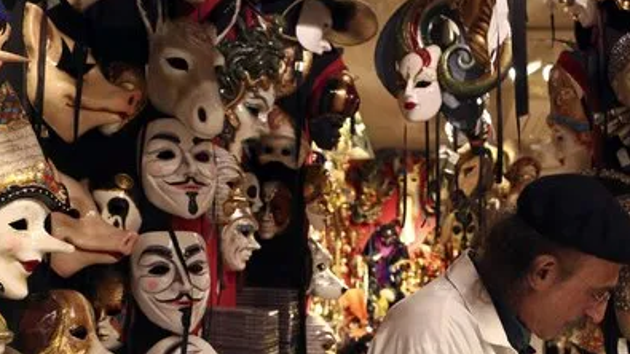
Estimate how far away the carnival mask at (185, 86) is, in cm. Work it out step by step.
Endpoints: (197, 22), (197, 137)
True size ~ 30.4 cm
Apparent size = 137 - 22 = 115 px
Focal length ~ 930 px
Distance = focal length * true size / apparent size = 930 * 30.4 / 115 = 245.8 cm
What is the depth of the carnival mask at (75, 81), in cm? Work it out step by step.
Endpoints: (21, 27), (141, 104)
True size ~ 32.7 cm
Apparent size = sqrt((141 - 21)**2 + (104 - 27)**2) = 143 px
Distance = focal length * true size / apparent size = 930 * 32.7 / 143 = 212.7 cm
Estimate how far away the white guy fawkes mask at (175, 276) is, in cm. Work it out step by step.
Endpoints: (177, 231), (177, 335)
True size ~ 28.4 cm
Apparent size = 335 - 231 = 104 px
Distance = focal length * true size / apparent size = 930 * 28.4 / 104 = 254.0 cm
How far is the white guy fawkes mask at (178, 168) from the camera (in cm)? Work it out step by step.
Endpoints: (173, 118), (173, 216)
True size ~ 26.6 cm
Apparent size = 216 - 118 = 98 px
Distance = focal length * true size / apparent size = 930 * 26.6 / 98 = 252.4 cm
